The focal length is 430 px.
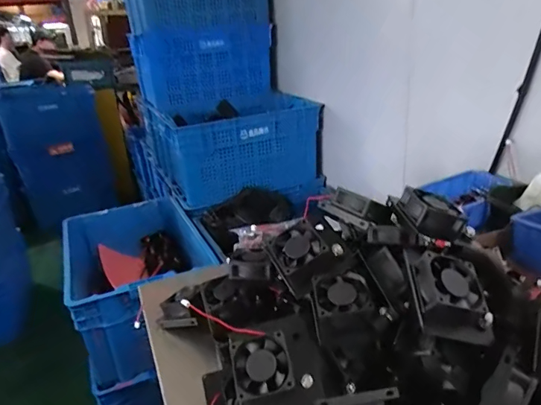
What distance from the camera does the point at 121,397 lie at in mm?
1230

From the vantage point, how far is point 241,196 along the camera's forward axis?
1548 mm

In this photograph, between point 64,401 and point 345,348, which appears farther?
point 64,401

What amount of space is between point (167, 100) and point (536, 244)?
1.356 meters

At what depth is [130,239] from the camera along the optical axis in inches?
64.98

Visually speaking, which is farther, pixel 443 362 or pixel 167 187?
pixel 167 187

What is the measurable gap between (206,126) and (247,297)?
0.920 m

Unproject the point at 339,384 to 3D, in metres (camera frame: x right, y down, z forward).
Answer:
(0.075, 0.197, 0.471)

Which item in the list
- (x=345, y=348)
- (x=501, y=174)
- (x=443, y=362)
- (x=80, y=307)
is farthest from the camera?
(x=80, y=307)

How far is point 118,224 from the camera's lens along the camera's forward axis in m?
1.607

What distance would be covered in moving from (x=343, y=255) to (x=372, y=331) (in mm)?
103

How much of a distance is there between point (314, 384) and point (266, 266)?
0.166 m

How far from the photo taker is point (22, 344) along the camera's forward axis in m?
1.706

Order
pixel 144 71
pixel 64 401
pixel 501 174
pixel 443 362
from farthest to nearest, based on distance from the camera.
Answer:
pixel 144 71
pixel 64 401
pixel 501 174
pixel 443 362

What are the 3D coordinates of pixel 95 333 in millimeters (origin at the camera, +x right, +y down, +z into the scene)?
(-465, 350, 1156)

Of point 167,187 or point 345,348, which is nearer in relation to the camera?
point 345,348

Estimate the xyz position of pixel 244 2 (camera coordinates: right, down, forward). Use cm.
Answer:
(-9.8, -75.9, 164.8)

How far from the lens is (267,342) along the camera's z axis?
0.465 m

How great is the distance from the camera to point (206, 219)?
1495 mm

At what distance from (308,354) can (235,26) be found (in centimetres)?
148.0

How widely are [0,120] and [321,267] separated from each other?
8.236ft

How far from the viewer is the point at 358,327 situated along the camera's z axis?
18.29 inches

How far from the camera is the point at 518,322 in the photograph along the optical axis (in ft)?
1.531
